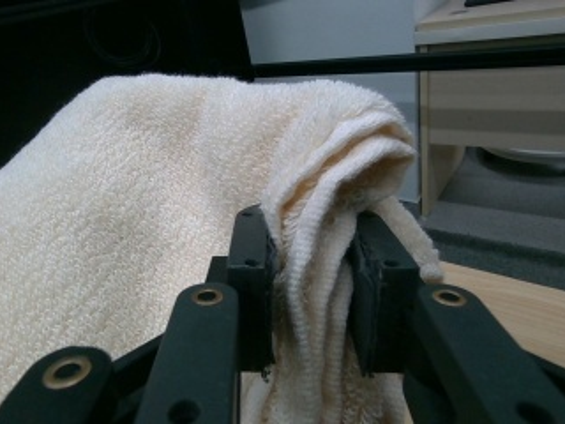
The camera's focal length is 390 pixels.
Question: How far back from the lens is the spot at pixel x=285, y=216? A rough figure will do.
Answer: about 9 centimetres

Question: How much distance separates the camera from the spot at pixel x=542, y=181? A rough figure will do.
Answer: about 161 centimetres

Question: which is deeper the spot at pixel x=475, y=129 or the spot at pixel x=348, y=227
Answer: the spot at pixel x=475, y=129

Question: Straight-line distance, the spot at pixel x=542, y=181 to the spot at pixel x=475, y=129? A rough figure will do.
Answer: about 55 centimetres

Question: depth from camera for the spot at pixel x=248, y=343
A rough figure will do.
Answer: about 8 centimetres

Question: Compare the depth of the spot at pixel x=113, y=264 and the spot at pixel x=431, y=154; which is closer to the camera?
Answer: the spot at pixel x=113, y=264

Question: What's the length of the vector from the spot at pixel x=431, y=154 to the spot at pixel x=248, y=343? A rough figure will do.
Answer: about 152 centimetres

